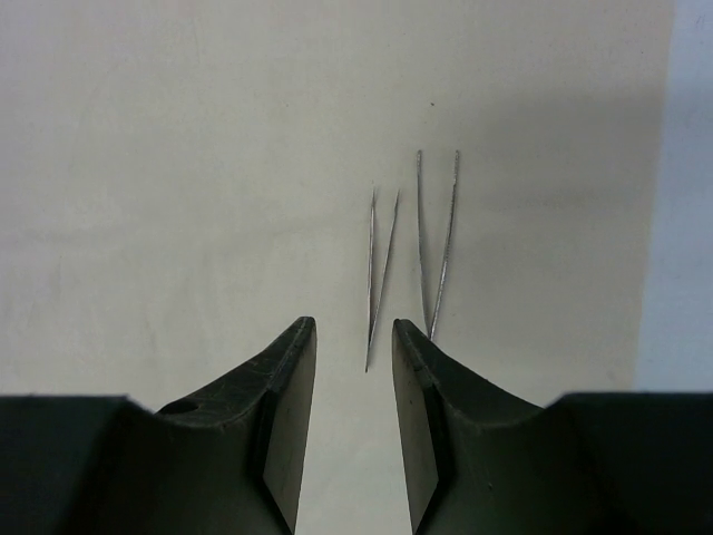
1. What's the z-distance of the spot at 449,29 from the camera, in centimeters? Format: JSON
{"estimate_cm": 22.3}
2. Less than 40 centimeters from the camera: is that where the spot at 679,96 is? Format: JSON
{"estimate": true}
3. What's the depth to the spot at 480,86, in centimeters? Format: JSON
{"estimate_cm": 22.8}
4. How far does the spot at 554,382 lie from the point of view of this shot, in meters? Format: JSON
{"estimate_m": 0.271}
